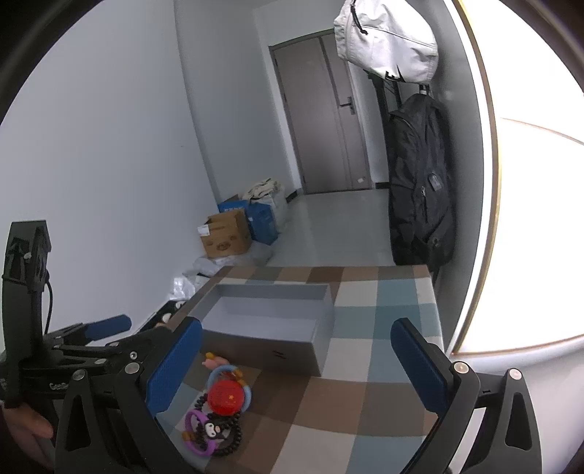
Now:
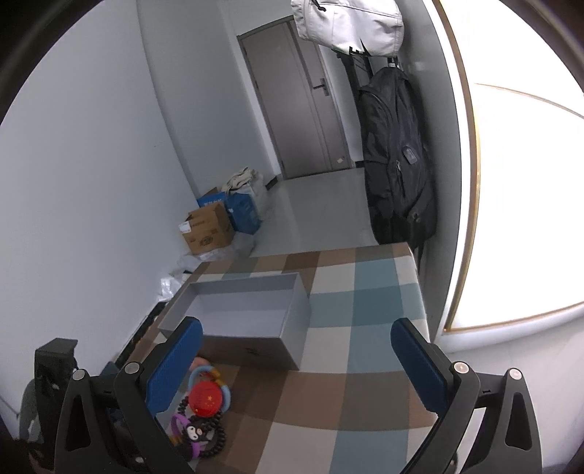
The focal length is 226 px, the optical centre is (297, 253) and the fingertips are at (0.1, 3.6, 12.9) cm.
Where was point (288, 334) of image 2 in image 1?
[317, 340]
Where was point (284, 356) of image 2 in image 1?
[310, 361]
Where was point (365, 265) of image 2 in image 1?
[387, 284]
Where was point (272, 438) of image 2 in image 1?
[291, 440]
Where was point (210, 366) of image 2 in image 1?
[233, 366]
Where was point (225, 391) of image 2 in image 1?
[247, 392]
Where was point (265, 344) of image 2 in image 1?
[294, 348]
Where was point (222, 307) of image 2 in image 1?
[246, 310]
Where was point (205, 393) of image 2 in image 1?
[226, 392]
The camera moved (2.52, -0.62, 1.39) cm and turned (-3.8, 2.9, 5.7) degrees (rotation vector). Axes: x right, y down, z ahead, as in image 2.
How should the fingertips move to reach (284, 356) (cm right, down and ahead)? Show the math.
In image 1: (310, 361)
Lens distortion: too large to triangulate
Depth ≈ 20.4 cm
Right of the camera ≈ -1.3 cm
Down from the camera ≈ 10.0 cm
From the fingertips = (right, down, depth) - fingertips = (-1.3, 10.0, 20.4) - (0.1, 3.6, 12.9) = (-1.4, 6.4, 7.5) cm
Would closing now pinch that exact spot? no
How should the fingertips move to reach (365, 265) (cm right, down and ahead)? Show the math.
In image 1: (387, 284)
Lens distortion: too large to triangulate
Depth ≈ 33.0 cm
Right of the camera ≈ 10.2 cm
Down from the camera ≈ 1.9 cm
From the fingertips = (right, down, depth) - fingertips = (10.2, 1.9, 33.0) - (0.1, 3.6, 12.9) = (10.1, -1.7, 20.1) cm
Would closing now pinch that exact spot? no
